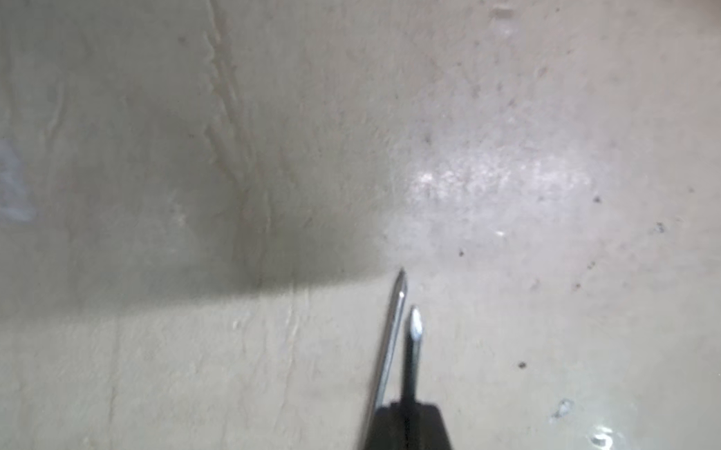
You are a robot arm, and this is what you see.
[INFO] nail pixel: (413, 344)
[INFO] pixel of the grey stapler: No grey stapler visible
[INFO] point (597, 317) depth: 13.7 cm
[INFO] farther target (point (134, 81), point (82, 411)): Point (82, 411)
